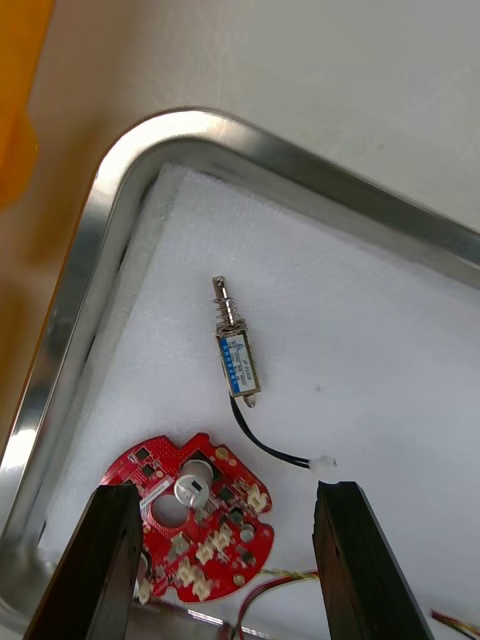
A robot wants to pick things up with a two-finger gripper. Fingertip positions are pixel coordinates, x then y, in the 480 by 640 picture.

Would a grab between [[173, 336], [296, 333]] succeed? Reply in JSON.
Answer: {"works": true}

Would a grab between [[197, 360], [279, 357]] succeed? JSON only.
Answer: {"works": true}

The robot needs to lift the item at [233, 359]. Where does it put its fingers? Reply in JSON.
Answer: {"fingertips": [[192, 338], [271, 324]]}

